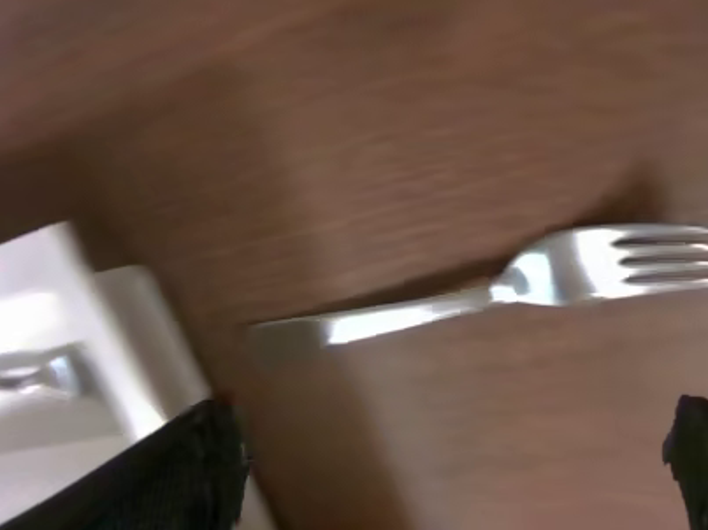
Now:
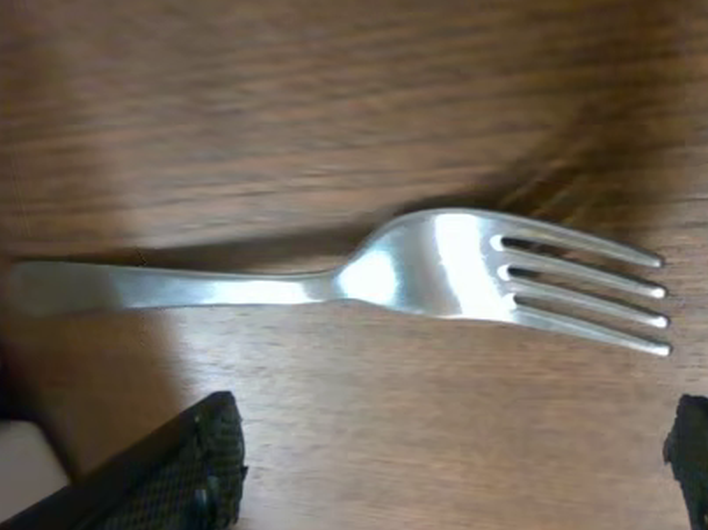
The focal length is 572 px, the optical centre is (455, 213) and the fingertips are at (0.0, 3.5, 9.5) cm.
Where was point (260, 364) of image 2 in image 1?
[437, 370]
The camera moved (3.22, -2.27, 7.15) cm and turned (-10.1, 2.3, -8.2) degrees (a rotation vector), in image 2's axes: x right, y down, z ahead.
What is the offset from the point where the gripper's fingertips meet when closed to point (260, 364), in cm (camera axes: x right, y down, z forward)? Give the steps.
Match in image 1: (437, 370)
Lens distortion: small
With the camera's turn undone = (437, 370) rotated by (10.1, -2.3, 8.2) degrees = (400, 261)
Disparity in x = 400 − 260 = 140 px
Pixels from centre = 400 − 455 = -55 px
Depth = (focal length × move right − pixels from centre × move ahead) / disparity = (572 × 3.22 − (-55) × 7.15) / 140 = (1841.84 − (-393.25)) / 140 = 2235.09 / 140 = 16.0 cm
Right of the camera = (x − centre x) × depth / focal length = (260 − 455) × 16.0 / 572 = -5.5 cm
Down from the camera = (y − centre y) × depth / focal length = (364 − 213) × 16.0 / 572 = 4.2 cm
From the fingertips = (right, down, depth) − fingertips = (-5.5, 4.2, 16.0) − (0.0, 3.5, 9.5) = (-5.5, 0.7, 6.5) cm
If I closed now, would that point be between the fingertips? no
